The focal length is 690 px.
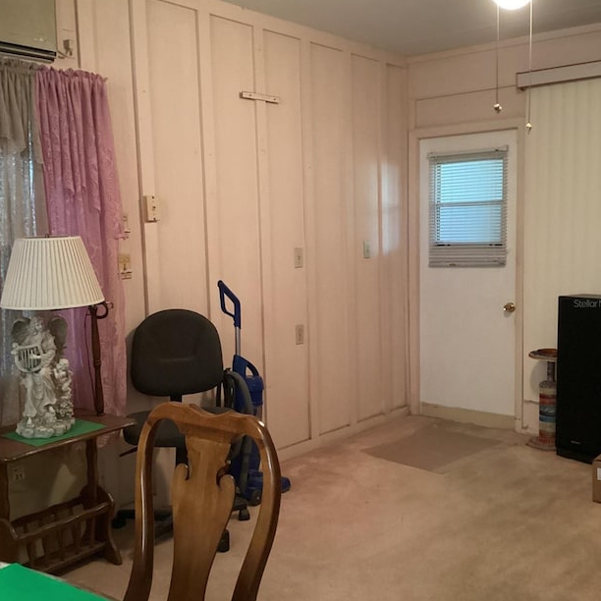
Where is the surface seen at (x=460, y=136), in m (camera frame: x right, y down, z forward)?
(1.14, -1.18, 4.96)

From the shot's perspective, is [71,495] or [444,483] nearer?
[71,495]

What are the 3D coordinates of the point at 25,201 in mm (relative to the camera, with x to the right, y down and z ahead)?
(-1163, -417, 2925)

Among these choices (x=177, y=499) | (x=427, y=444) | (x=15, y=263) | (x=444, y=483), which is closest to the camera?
(x=177, y=499)

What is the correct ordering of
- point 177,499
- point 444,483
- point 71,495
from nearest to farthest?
1. point 177,499
2. point 71,495
3. point 444,483

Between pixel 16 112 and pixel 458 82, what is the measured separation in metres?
3.22

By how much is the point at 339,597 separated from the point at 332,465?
150cm

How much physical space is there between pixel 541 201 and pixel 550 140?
400 mm

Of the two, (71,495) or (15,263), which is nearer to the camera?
(15,263)

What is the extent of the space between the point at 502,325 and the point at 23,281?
11.2 feet

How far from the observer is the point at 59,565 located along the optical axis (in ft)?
9.41

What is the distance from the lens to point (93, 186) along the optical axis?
3.10 m

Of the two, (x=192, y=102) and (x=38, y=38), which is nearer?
(x=38, y=38)

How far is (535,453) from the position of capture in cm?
439

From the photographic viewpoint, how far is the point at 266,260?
4158 mm

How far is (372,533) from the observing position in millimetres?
3303

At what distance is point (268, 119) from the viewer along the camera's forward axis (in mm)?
4126

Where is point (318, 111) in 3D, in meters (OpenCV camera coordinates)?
(0.12, -1.21, 4.44)

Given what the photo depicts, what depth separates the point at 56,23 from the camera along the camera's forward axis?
304 cm

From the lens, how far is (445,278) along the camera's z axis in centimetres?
516

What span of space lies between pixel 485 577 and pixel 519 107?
3.15 metres

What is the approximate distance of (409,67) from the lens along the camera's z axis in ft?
16.9

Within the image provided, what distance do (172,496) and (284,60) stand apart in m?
3.22
